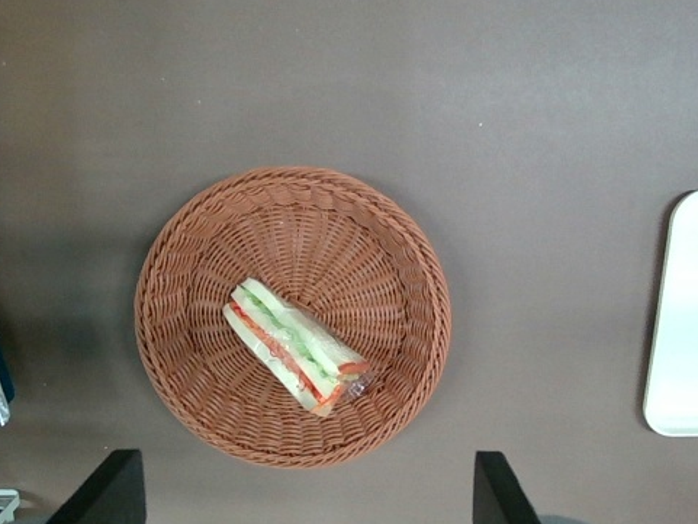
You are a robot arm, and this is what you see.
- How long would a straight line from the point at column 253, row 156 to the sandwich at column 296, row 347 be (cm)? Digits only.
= 19.1
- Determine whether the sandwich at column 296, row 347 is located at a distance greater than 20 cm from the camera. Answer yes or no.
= yes
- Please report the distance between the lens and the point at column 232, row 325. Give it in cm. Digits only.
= 52.6
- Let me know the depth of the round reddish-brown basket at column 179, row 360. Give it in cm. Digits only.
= 55.1
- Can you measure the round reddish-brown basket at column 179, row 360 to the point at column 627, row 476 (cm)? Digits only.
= 50.4
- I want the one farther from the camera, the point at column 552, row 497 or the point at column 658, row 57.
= point at column 552, row 497
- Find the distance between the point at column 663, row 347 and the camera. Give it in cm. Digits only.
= 58.0
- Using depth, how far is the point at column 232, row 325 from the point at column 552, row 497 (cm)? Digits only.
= 40.6
